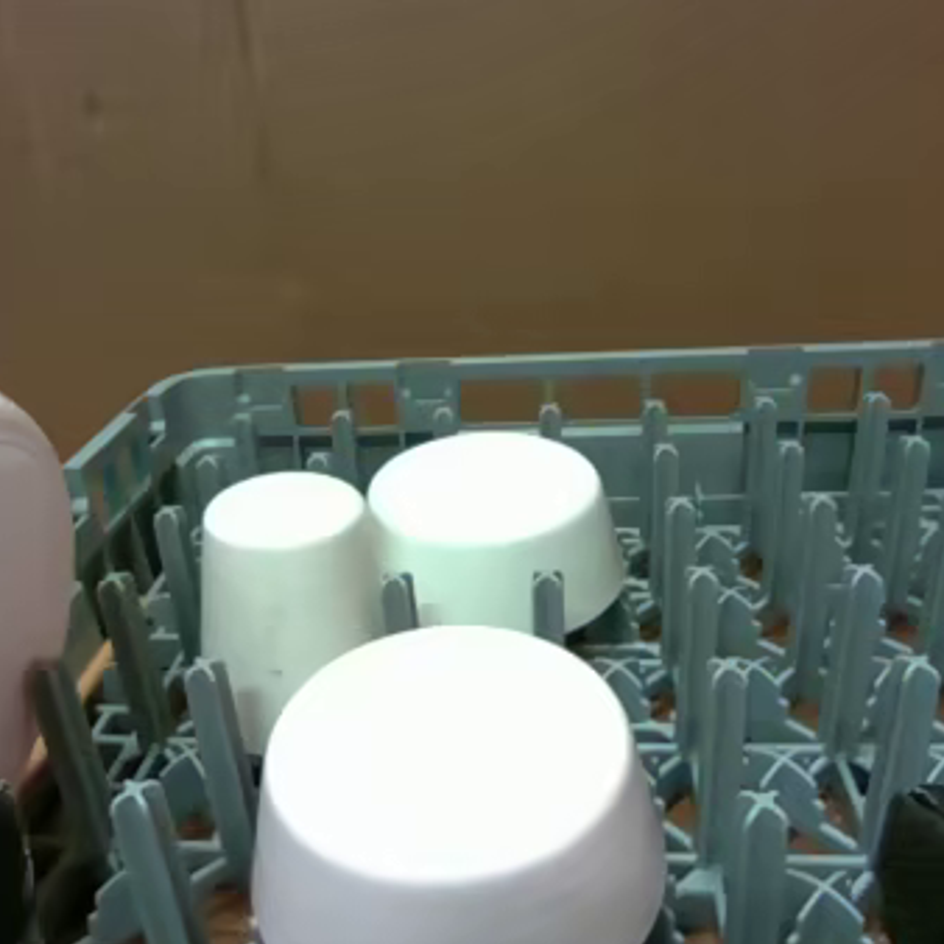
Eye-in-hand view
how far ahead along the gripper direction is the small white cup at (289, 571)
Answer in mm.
190 millimeters
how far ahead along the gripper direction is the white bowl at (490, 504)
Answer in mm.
254 millimeters
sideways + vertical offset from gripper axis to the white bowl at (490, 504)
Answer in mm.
13 millimeters to the right; 80 millimeters down
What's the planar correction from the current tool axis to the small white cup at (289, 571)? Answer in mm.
55 millimeters to the left; 75 millimeters down
